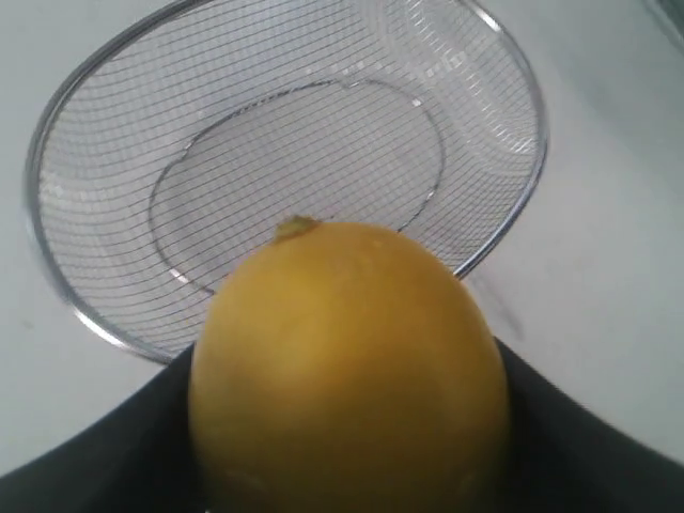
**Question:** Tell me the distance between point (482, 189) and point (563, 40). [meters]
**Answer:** Straight line: 0.208 m.

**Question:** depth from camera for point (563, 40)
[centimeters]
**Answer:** Estimated at 46.8 cm.

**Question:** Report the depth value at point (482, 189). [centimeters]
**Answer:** It's 35.3 cm away.

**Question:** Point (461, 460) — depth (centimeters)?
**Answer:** Close to 8.1 cm.

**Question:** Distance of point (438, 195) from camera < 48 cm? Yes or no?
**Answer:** yes

